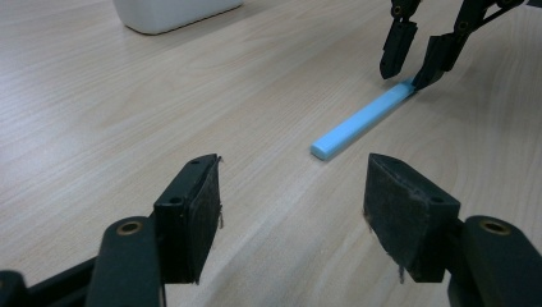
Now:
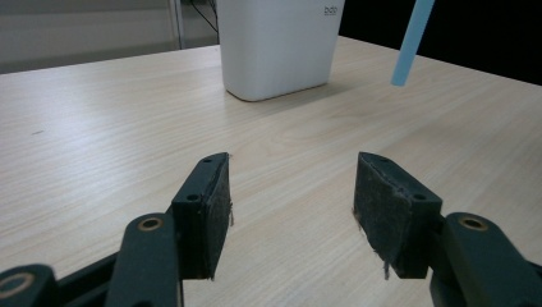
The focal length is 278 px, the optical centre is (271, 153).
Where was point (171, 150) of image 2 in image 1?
[57, 100]
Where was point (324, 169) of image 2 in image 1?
[233, 95]
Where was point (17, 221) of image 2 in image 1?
out of view
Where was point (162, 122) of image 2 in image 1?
[45, 69]
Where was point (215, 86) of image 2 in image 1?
[112, 21]
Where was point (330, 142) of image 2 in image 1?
[242, 67]
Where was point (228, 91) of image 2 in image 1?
[126, 26]
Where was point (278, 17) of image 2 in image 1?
out of view
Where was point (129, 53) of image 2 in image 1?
out of view
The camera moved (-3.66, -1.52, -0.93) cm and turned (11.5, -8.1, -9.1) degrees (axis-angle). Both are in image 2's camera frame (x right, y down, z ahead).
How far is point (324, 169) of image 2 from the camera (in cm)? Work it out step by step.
Match in image 1: (233, 95)
Lens distortion: small
Without the rotation = (233, 95) rotated by (-11.5, 8.1, 9.1) degrees = (278, 150)
Shift in x = 278 - 324 = -46 px
Pixels from centre = 278 - 271 = 7 px
Depth = (focal length × move right - pixels from centre × move ahead) / shift = (278 × (-3.66) - 7 × (-0.93)) / (-46) = (-1017.48 - (-6.51)) / (-46) = -1010.97 / (-46) = 22.0 cm
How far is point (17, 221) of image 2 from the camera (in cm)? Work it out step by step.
Match in image 1: out of view, so can't triangulate
Estimated depth ≈ 16.5 cm
